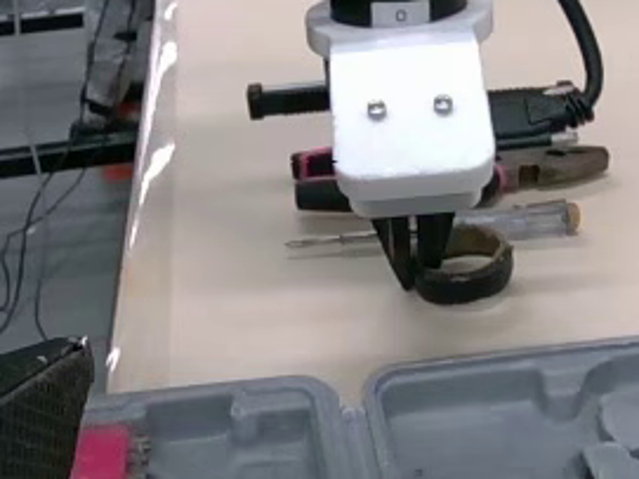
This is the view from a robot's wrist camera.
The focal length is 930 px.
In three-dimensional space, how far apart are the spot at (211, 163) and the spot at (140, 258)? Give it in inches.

4 in

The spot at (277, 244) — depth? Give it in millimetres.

421 mm

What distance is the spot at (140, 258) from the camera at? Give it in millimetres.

419 mm

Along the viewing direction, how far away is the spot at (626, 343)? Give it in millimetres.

308 mm

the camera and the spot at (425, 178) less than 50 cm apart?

yes

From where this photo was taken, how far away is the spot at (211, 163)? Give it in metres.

0.49 m

